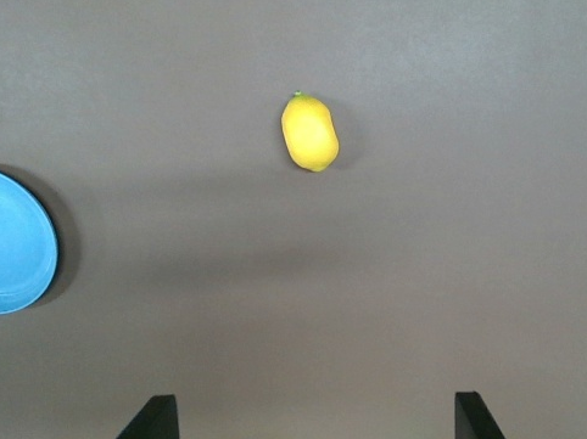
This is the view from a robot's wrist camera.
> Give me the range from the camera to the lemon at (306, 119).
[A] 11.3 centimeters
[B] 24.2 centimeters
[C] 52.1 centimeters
[C] 52.1 centimeters
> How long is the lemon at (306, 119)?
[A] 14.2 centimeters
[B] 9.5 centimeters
[B] 9.5 centimeters
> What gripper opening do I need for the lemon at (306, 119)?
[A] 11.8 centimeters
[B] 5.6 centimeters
[B] 5.6 centimeters
